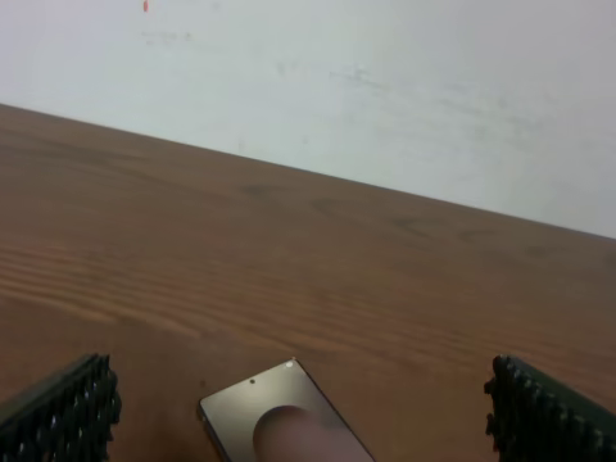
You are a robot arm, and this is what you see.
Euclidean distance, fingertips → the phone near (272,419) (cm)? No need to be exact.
About 18 cm.
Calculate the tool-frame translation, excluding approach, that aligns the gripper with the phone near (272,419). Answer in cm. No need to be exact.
Left: 3 cm, down: 15 cm.
